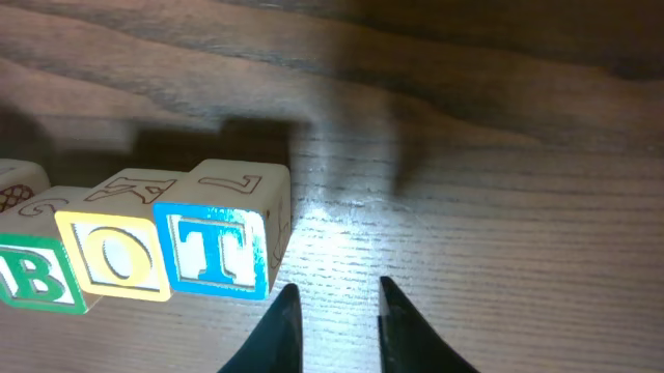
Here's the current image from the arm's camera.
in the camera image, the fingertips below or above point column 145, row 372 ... above
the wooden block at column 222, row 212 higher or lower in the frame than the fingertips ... higher
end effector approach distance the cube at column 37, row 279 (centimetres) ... 0.9
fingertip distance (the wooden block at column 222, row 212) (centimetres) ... 4.0
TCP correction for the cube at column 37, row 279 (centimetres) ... left by 9.0, up by 0.2
